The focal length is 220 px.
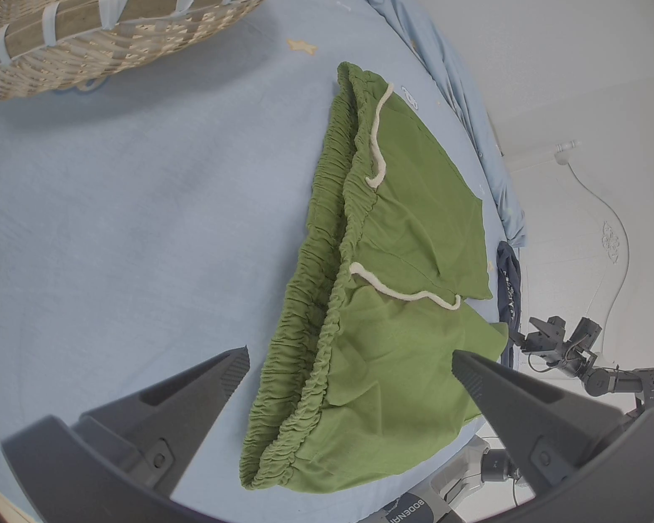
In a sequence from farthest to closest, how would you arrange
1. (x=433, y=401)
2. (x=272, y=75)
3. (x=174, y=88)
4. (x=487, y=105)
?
(x=487, y=105) → (x=433, y=401) → (x=272, y=75) → (x=174, y=88)

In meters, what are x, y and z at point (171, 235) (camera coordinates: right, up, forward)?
(-0.086, 0.013, 0.106)

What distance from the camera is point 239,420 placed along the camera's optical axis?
0.384 feet

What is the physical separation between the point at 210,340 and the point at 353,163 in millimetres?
153

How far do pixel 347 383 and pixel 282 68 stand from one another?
0.268 meters

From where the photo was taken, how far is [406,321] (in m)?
0.186

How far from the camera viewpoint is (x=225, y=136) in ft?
0.409

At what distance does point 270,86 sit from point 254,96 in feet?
0.071

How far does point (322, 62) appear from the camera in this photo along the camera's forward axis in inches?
7.40

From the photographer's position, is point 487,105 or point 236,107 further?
point 487,105

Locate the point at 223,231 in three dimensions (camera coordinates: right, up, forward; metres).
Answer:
(-0.063, 0.017, 0.124)

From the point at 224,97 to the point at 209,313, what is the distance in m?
0.145

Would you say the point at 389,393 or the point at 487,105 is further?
the point at 487,105

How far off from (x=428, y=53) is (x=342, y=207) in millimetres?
605

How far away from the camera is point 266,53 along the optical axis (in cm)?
14.4

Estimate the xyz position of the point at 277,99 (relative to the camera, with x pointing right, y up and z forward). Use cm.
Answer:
(-4.3, 13.2, 15.0)

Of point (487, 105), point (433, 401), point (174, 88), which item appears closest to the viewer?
point (174, 88)

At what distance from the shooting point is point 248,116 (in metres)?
0.135

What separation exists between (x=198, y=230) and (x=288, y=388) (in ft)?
0.365

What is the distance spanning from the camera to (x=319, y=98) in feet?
0.583

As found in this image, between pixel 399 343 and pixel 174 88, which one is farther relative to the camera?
pixel 399 343

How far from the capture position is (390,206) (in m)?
0.170

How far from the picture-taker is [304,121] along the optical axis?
6.49 inches
